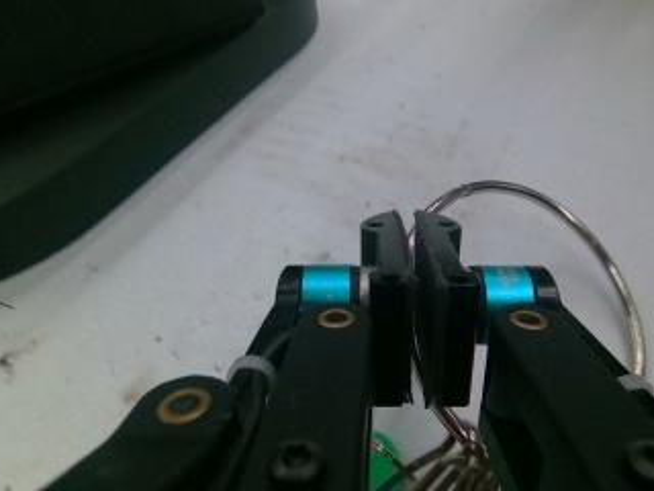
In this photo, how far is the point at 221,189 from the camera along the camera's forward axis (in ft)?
0.662

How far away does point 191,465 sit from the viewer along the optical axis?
0.051 metres

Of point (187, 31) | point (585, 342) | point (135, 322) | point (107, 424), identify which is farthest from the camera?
point (187, 31)

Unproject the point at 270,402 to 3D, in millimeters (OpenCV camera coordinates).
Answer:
(-7, 20, 56)

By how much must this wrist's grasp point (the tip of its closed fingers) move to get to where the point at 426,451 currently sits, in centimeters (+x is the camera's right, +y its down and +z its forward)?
(0.8, 5.1, 1.1)

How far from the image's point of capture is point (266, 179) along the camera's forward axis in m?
0.202

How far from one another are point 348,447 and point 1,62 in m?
0.266

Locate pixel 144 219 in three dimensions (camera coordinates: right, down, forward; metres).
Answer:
(-0.077, -0.011, 0.196)

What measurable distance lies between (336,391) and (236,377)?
0.065ft

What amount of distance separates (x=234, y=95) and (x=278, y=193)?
72 millimetres

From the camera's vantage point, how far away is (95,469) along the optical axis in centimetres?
5.1

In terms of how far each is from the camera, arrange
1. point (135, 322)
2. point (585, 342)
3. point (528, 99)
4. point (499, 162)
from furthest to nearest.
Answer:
point (528, 99) → point (499, 162) → point (135, 322) → point (585, 342)

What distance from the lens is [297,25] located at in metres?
0.254

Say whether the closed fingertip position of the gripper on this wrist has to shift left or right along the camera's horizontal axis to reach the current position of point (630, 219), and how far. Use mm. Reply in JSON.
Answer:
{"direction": "right", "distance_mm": 100}

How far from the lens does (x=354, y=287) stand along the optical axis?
0.086m

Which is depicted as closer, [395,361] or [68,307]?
[395,361]

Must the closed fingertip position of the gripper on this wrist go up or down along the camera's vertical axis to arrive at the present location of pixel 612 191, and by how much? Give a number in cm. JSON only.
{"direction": "up", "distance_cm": 3.0}

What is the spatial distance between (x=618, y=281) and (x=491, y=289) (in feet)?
0.323

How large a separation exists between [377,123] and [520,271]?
0.149 metres

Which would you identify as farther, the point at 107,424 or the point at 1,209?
the point at 1,209

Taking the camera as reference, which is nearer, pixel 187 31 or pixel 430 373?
pixel 430 373

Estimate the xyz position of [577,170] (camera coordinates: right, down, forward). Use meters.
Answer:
(0.109, -0.033, 0.183)

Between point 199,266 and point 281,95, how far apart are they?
4.41 inches

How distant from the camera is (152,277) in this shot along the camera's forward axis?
0.580 feet

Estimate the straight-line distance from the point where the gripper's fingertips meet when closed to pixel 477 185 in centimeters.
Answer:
9.0

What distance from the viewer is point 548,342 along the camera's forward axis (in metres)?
0.064

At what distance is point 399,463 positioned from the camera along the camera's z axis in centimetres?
12.4
